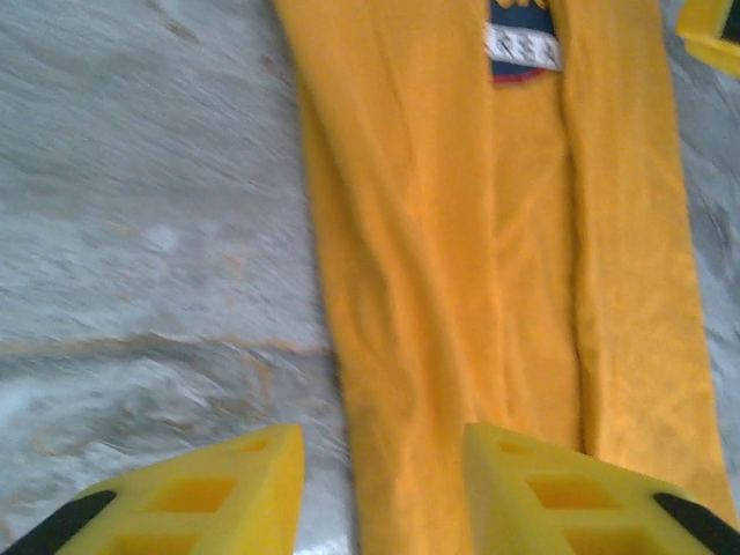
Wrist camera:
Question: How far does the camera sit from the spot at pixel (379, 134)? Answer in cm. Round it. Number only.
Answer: 19

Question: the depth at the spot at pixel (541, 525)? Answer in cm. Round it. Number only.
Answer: 6

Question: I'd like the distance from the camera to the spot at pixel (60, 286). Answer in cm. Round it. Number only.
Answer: 15

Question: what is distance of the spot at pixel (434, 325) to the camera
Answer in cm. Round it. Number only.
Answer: 19

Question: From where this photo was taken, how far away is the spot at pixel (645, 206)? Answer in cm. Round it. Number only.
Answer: 27

